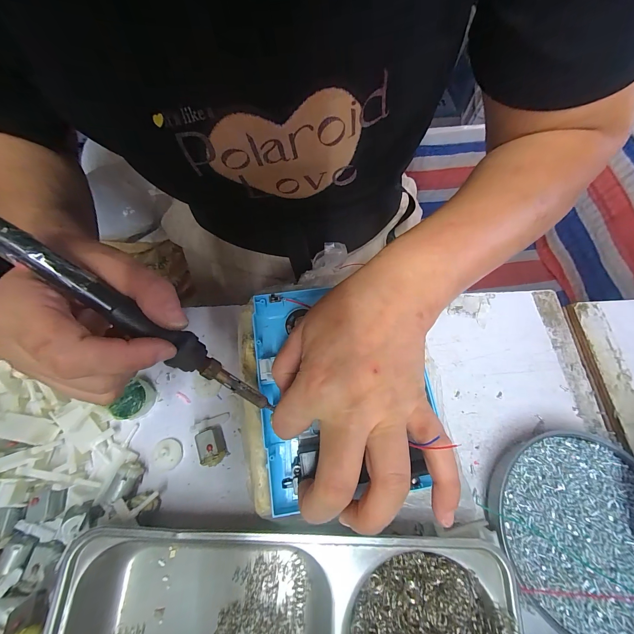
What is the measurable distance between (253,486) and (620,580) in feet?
0.908

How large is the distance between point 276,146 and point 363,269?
0.097 meters

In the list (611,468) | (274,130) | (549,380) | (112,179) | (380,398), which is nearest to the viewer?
(380,398)

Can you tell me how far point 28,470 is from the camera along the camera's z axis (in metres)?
0.212

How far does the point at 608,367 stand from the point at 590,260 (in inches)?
37.58

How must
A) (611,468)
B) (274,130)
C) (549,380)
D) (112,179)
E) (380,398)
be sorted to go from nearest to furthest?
(380,398), (274,130), (611,468), (549,380), (112,179)

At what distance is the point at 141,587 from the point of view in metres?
0.200

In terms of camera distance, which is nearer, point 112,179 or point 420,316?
point 420,316

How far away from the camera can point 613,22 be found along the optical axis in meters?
0.158

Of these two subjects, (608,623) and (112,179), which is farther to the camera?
(112,179)

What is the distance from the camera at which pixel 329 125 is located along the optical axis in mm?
181

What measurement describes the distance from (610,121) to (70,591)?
466 mm

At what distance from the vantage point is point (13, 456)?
0.658 ft

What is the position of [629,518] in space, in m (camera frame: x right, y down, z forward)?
(0.244, 0.157, 0.221)

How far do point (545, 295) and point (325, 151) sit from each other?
0.909 feet

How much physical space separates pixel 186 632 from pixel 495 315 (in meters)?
0.362

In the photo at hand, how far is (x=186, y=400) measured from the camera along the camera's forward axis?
252mm

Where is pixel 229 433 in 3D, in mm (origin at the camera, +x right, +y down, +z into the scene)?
(-75, 101, 245)

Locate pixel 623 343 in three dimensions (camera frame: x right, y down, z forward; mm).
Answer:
(296, 25, 274)

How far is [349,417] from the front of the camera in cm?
14.7

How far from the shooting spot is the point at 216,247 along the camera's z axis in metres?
0.358

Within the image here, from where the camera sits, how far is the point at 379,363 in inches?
6.18

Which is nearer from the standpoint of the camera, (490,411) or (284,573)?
(284,573)
